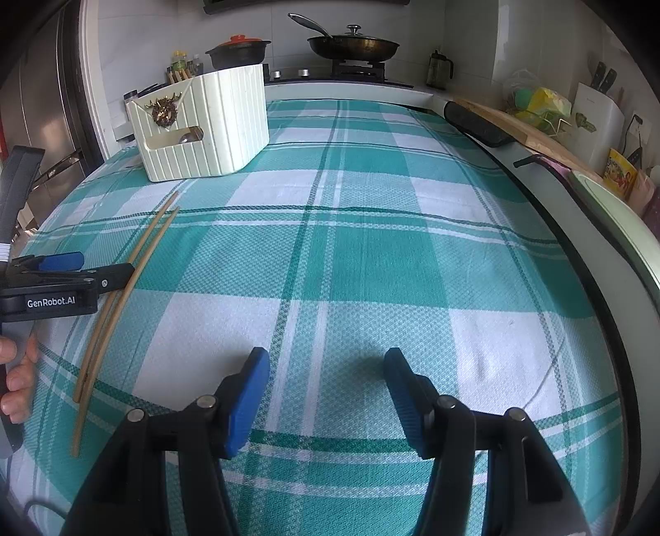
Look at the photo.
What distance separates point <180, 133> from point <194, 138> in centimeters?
2.0
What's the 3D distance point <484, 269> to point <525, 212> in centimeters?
15.0
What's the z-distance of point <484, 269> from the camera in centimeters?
16.2
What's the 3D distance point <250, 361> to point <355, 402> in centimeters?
5.2
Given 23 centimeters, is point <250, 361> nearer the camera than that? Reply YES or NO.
YES
